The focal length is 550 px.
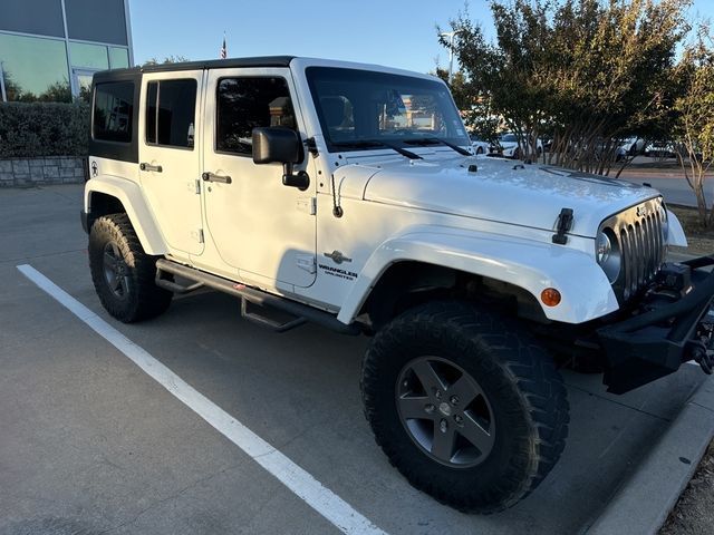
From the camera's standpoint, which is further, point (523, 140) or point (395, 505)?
point (523, 140)

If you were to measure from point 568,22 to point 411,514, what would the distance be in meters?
7.34

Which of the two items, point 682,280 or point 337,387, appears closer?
point 682,280

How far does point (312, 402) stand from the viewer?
347 centimetres

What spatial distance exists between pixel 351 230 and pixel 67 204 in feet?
32.5

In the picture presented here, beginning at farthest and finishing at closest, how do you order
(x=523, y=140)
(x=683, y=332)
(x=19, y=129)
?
(x=19, y=129)
(x=523, y=140)
(x=683, y=332)

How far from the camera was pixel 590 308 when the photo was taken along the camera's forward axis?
209cm

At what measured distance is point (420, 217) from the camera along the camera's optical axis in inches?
103

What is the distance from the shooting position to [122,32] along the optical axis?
16844 mm

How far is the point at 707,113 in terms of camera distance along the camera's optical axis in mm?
7586

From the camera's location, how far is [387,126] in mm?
3432

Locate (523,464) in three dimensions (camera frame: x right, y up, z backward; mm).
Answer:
(678, -800, -2221)

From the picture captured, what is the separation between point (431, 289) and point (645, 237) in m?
1.09

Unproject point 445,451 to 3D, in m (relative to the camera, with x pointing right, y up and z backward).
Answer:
(0.41, -0.86, -2.54)

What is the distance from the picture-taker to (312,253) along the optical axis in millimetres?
3104

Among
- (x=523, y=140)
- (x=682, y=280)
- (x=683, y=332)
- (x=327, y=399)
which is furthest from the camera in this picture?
(x=523, y=140)

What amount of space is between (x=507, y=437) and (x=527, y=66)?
6.98 meters

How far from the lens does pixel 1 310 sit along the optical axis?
5.04 meters

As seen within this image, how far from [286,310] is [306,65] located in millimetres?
1427

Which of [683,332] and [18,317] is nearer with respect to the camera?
[683,332]

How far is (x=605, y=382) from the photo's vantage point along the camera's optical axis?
244cm

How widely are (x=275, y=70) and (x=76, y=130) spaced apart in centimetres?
1275

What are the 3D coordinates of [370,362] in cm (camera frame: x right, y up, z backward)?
(7, -47, -267)
